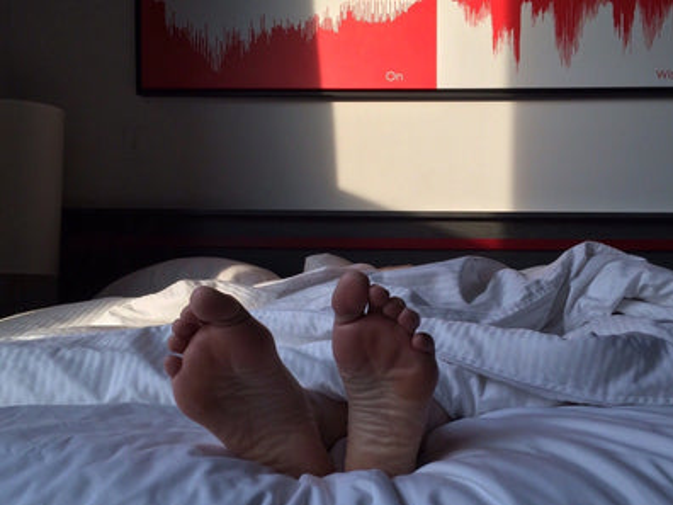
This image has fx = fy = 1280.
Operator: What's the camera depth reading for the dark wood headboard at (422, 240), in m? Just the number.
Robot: 3.39
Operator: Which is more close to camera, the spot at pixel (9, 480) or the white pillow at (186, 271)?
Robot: spot at pixel (9, 480)
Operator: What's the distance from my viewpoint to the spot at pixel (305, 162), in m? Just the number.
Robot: 3.49
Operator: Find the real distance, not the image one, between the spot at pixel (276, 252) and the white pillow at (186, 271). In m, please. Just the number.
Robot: 0.35
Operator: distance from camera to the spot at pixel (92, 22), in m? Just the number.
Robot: 3.52
